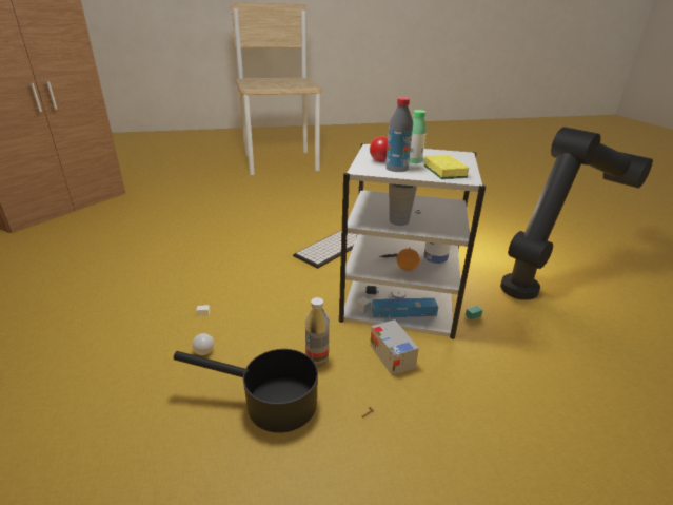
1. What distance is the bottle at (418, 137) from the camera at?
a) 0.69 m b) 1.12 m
b)
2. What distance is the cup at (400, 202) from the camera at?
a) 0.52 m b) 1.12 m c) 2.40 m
b)
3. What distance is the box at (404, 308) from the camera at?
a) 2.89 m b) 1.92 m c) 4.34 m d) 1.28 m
d)
